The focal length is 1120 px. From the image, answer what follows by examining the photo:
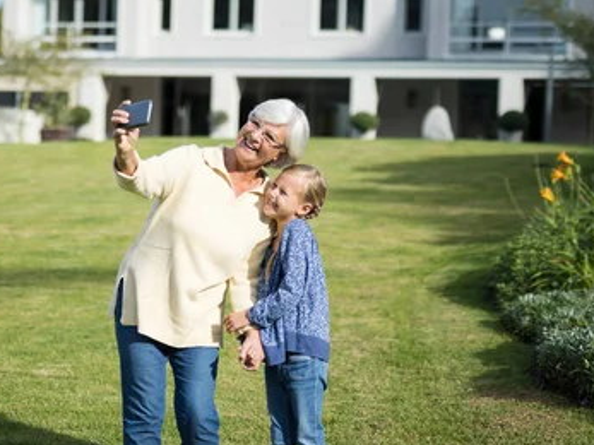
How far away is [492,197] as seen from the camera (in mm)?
17383

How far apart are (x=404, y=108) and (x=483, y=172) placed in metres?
15.9

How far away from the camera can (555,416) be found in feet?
20.5

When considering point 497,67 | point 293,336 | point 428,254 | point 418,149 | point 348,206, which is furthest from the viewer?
point 497,67

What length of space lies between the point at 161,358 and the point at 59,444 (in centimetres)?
167

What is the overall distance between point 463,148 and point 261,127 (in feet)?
72.3

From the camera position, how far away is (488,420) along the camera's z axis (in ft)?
20.8

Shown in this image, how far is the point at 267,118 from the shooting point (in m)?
4.47

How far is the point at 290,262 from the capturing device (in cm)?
448

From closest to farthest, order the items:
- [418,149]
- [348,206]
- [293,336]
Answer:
[293,336] → [348,206] → [418,149]

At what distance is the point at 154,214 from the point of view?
4.53 meters

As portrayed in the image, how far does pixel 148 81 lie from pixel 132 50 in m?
1.53

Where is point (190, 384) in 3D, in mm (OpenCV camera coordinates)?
(-435, 664, 4565)

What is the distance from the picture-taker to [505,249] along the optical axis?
10.5 m

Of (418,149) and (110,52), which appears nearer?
(418,149)

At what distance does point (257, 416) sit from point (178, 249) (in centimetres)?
232

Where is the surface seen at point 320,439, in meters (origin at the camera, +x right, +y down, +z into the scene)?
(0.10, 0.89, 4.58)

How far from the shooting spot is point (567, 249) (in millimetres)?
9131

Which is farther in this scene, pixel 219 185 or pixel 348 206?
pixel 348 206

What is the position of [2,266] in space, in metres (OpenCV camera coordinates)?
(-3.13, 0.46, 11.71)

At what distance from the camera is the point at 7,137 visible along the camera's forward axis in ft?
105

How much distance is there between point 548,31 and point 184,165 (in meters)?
31.5

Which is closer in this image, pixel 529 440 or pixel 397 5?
pixel 529 440
